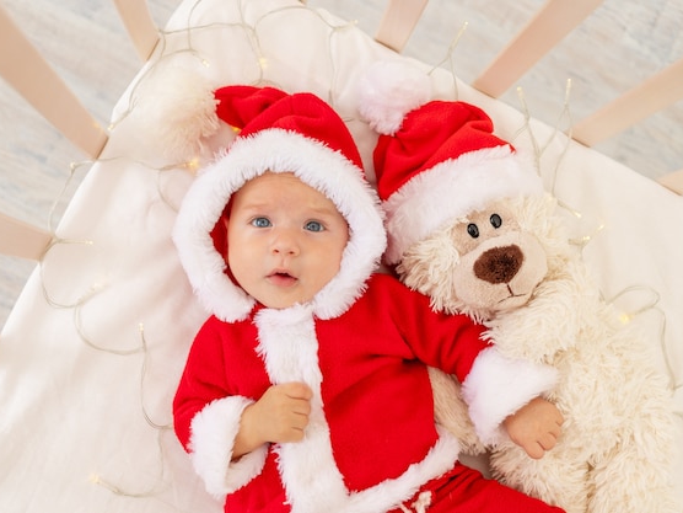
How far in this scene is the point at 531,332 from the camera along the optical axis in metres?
0.72

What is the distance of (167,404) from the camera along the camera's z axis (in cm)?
82

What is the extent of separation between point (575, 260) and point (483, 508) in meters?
0.33

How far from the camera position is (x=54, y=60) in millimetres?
1214

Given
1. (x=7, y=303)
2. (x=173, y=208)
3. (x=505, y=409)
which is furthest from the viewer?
(x=7, y=303)

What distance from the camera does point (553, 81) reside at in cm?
129

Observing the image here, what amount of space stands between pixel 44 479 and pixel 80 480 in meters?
0.04

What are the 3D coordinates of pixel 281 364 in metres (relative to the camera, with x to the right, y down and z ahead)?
(-0.07, 0.13, 0.75)

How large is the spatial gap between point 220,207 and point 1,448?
1.36 feet

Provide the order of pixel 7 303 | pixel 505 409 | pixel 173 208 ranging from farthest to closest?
pixel 7 303
pixel 173 208
pixel 505 409

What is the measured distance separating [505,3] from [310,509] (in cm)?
111

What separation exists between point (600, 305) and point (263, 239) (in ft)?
1.46

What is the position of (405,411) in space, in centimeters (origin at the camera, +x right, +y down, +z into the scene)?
(8, 19, 76)

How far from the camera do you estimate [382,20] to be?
35.3 inches

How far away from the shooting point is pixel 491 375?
736 mm

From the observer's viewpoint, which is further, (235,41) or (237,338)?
(235,41)

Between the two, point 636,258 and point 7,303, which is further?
point 7,303

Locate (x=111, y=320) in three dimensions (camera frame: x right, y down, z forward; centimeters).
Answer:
(-31, 9, 83)

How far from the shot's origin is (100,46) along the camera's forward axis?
123 cm

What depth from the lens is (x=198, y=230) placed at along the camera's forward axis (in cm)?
73

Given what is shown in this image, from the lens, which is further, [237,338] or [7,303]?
[7,303]

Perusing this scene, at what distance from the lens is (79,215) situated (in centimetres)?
84

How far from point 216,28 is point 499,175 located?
0.48 meters
